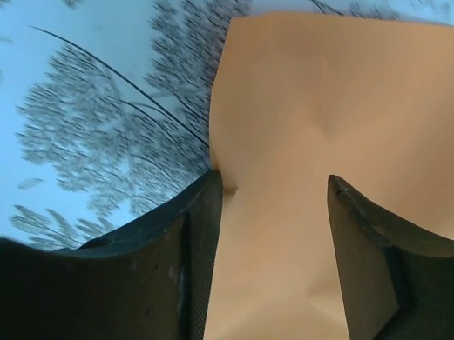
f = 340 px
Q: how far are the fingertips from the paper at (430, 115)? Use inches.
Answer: 3.7 inches
